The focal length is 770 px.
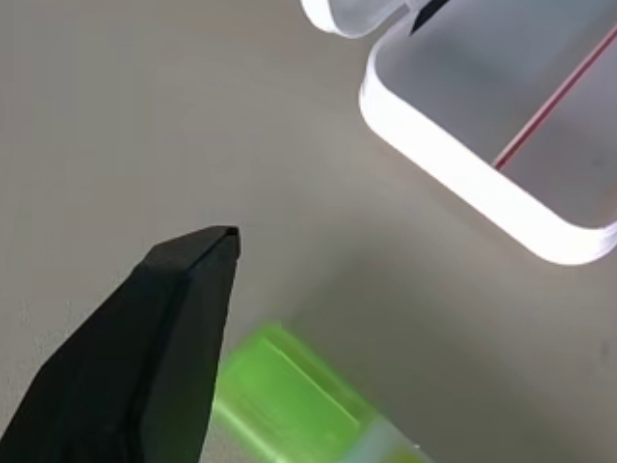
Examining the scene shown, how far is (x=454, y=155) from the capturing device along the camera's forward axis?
0.652ft

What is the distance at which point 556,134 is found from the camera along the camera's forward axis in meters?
0.223

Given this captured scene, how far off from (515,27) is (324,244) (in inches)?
3.85

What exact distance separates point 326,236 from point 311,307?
2.1 cm

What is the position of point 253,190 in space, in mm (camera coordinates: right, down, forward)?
(-14, -11, 208)

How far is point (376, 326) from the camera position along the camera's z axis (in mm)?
191

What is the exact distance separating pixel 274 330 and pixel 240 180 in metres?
0.049

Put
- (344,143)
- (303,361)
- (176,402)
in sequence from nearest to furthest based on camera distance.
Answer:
(176,402) < (303,361) < (344,143)

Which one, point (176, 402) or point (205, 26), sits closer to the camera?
point (176, 402)

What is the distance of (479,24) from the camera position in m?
0.236

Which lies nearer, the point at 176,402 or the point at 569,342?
the point at 176,402

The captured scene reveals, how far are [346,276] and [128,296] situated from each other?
106 millimetres

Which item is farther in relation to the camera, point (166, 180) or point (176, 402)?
point (166, 180)

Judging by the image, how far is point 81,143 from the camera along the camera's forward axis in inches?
8.32

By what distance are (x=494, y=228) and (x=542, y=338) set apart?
0.033 meters

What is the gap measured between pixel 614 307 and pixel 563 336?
0.058 ft

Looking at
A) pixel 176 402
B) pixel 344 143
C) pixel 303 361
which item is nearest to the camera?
pixel 176 402

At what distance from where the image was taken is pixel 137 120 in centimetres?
21.6

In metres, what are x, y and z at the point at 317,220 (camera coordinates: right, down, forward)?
(0.003, -0.003, 0.205)

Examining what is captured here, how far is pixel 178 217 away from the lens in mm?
203

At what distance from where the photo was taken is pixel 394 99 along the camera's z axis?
20.2 centimetres

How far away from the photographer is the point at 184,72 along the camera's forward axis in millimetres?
225

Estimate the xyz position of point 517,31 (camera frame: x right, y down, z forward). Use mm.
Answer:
(66, -63, 237)
